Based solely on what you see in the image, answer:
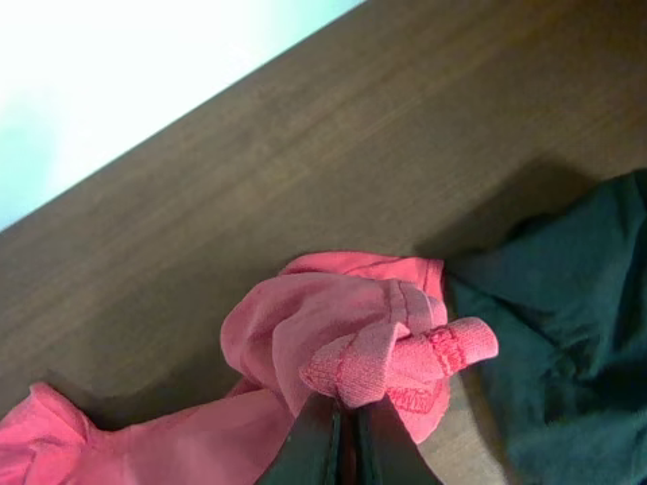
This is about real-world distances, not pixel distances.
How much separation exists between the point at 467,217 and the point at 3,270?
0.501 meters

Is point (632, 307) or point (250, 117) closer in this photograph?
point (632, 307)

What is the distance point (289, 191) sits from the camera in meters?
0.464

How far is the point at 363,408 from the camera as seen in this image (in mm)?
77

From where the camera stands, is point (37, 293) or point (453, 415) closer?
point (453, 415)

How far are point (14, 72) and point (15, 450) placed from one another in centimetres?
34.5

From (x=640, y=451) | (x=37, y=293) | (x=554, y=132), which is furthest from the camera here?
(x=37, y=293)

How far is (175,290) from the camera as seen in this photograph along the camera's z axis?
457mm

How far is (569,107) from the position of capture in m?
0.439

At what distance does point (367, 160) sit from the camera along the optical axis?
45.9cm

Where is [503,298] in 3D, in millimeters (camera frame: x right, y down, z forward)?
(150, 47, 357)

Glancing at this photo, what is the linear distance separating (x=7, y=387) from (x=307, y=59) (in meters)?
0.471

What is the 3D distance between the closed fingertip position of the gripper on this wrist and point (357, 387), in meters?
0.014

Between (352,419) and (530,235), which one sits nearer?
(352,419)

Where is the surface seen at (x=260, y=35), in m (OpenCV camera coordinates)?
(-0.066, -0.221, 0.469)

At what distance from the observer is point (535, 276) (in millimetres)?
342

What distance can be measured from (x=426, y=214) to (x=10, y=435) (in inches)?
17.95

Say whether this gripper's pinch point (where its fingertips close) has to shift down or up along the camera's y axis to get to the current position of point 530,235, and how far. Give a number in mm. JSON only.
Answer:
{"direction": "up", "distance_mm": 41}

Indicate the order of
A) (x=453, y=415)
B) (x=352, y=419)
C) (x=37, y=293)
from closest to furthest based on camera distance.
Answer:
(x=352, y=419)
(x=453, y=415)
(x=37, y=293)

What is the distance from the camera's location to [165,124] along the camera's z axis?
506 millimetres

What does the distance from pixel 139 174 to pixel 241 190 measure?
0.122 metres

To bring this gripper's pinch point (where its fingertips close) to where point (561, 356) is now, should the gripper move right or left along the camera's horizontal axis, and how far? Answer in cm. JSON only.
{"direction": "right", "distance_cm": 19.3}

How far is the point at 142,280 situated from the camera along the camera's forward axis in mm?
466

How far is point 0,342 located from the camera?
1.554ft

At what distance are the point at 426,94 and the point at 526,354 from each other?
0.283m

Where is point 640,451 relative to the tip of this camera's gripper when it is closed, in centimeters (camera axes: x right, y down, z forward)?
(22.5, 11.7, 20.7)

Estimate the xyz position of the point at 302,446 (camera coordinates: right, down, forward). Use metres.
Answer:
(-0.003, 0.030, 0.064)
